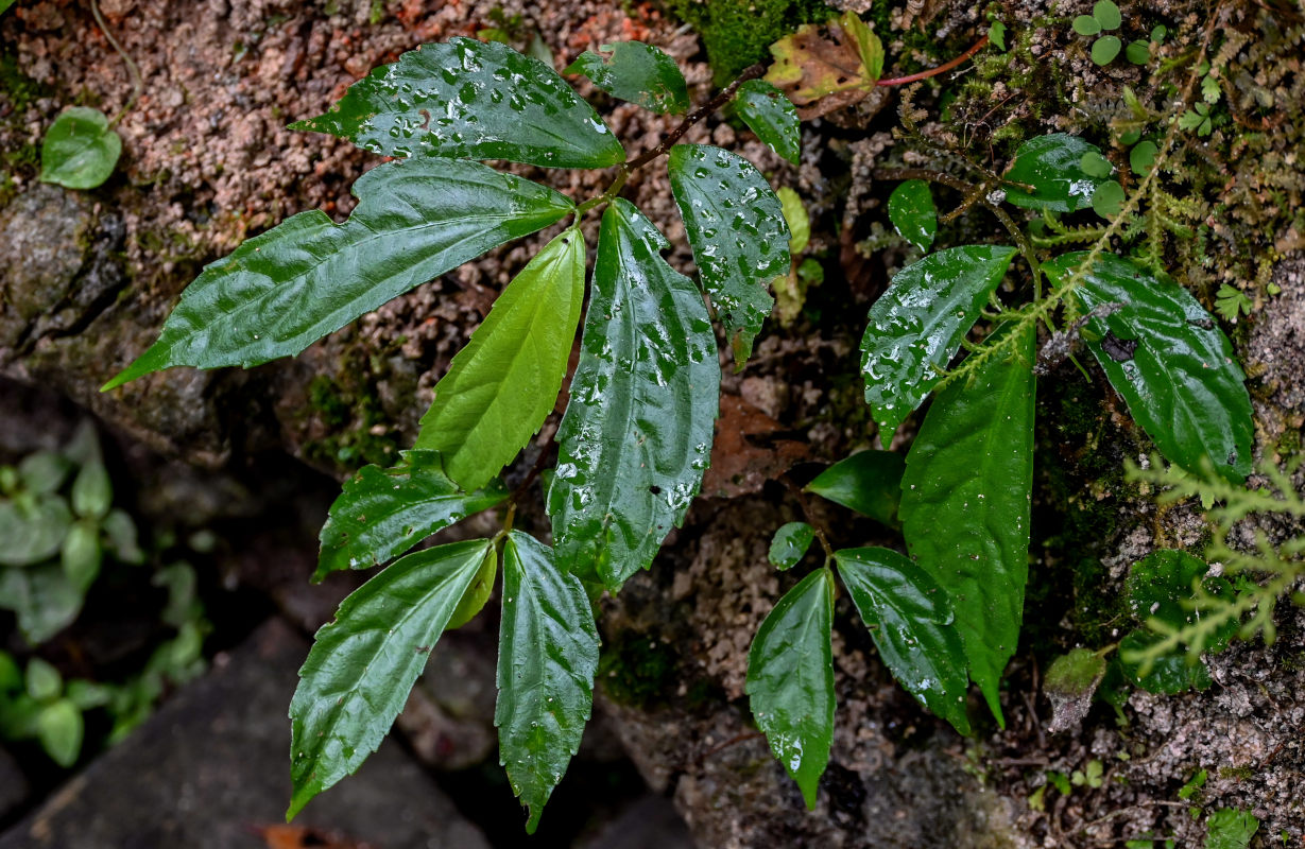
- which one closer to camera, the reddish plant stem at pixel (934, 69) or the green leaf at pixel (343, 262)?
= green leaf
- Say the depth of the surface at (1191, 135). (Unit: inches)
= 9.0
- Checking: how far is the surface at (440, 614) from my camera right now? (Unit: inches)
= 9.4
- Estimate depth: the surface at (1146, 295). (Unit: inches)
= 8.7
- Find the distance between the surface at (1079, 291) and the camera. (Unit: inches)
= 8.9
